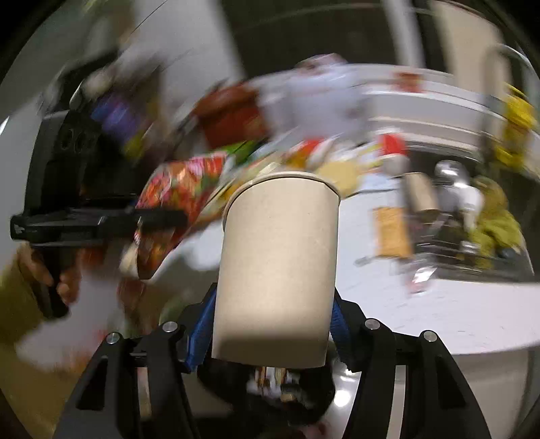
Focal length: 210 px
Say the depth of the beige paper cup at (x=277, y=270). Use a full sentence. The beige paper cup at (x=277, y=270) appears at a camera distance of 8.4 cm.
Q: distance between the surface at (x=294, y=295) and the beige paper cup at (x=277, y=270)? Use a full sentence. Measured point to point, the surface at (x=294, y=295) and the beige paper cup at (x=277, y=270) are 1.2 cm apart.
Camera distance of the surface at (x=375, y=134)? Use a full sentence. The camera is separated from the surface at (x=375, y=134) by 48.3 cm.
